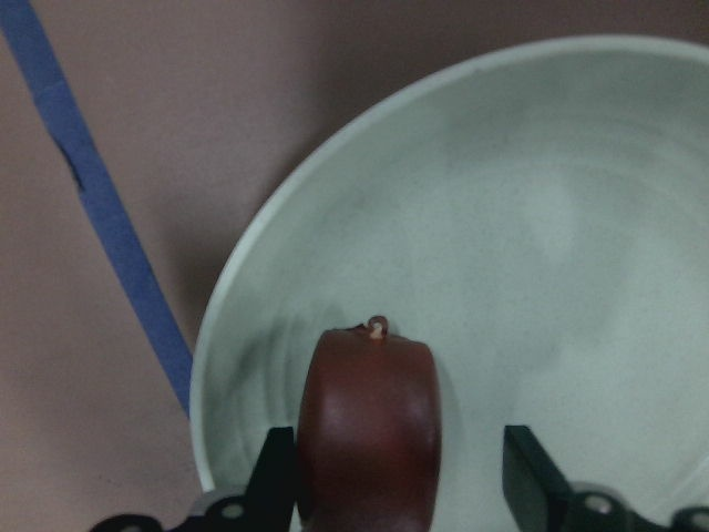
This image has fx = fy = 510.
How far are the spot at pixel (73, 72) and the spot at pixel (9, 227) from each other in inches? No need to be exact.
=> 2 inches.
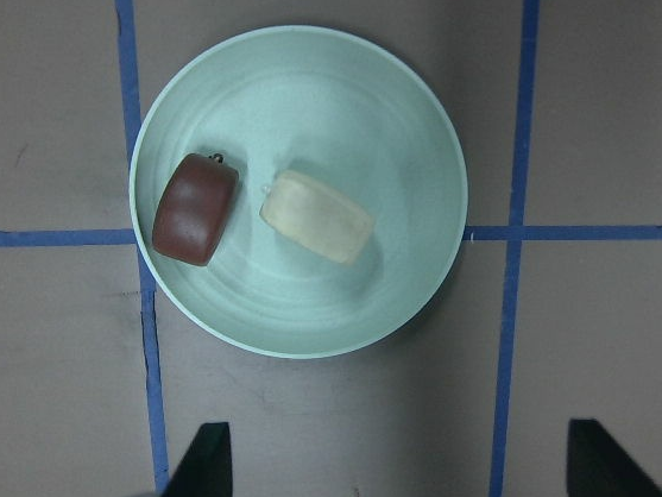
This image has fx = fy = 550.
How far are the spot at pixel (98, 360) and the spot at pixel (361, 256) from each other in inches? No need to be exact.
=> 7 inches.
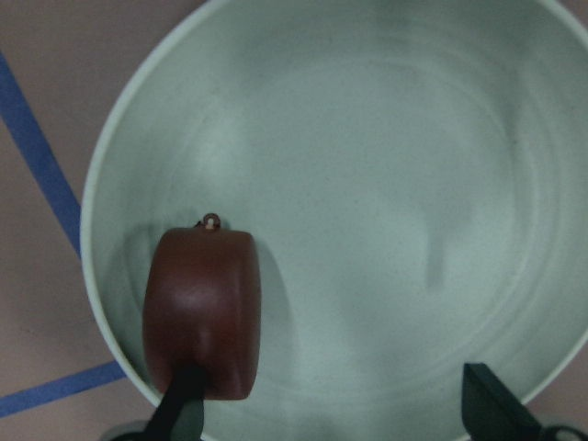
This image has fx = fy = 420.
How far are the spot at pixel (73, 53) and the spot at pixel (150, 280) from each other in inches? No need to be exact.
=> 3 inches.
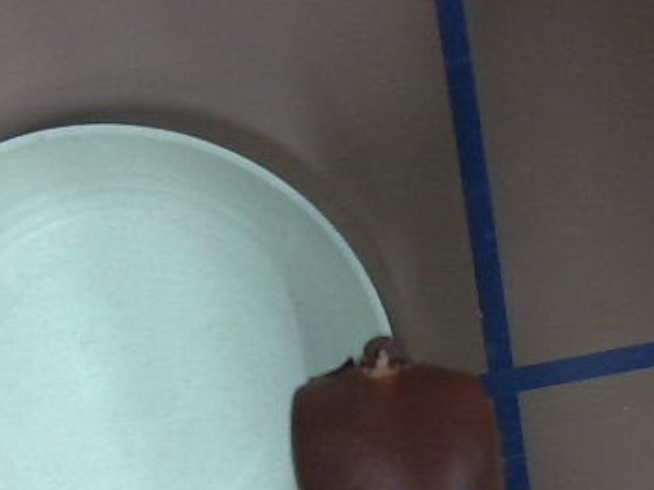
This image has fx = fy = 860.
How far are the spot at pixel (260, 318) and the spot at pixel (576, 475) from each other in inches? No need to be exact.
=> 6 inches.
